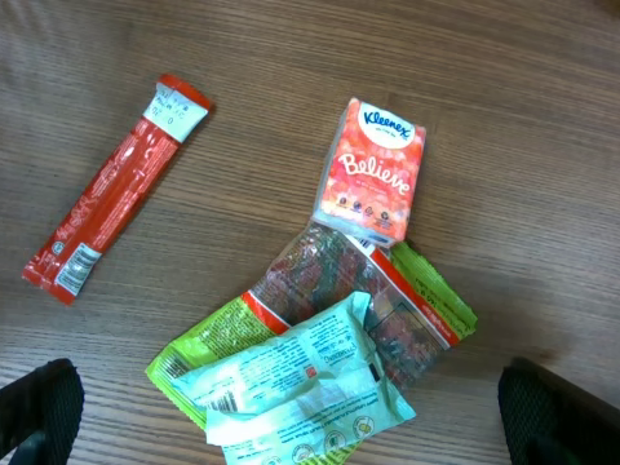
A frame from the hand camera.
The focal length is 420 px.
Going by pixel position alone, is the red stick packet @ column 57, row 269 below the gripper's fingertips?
no

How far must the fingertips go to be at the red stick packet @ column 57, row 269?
21.1 cm

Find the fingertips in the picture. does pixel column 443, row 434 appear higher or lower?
lower

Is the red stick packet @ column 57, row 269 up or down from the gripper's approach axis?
down

